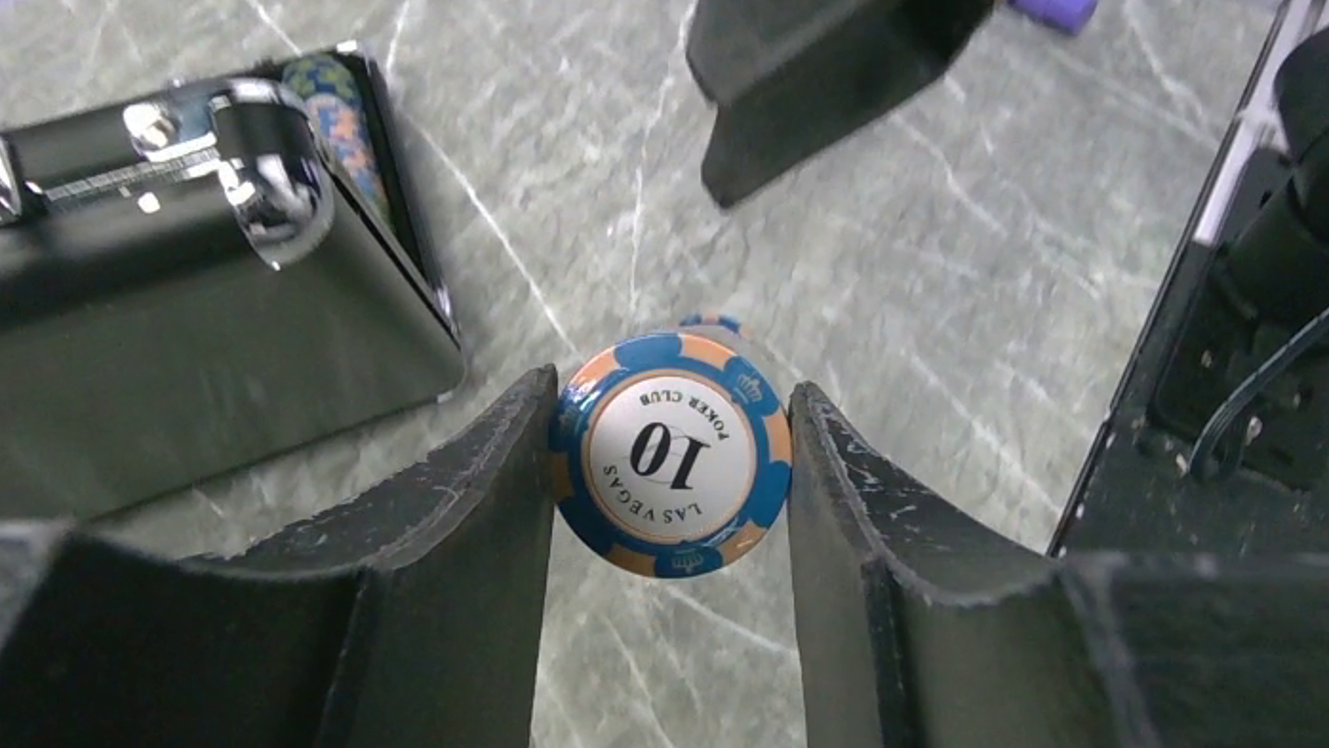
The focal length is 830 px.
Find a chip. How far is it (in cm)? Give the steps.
Pixel: (667, 440)
Edges: (670, 332), (670, 577)
Apparent size = 577 − 332 = 245 px
Physical size ≈ 3.9 cm
Depth = focal length × physical size ÷ apparent size = 830 × 3.9 ÷ 245 = 13.2 cm
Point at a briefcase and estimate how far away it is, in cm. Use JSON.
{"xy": [179, 307], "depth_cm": 16.0}
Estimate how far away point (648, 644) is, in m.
0.31
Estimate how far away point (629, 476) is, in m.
0.13
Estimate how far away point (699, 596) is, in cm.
32.2
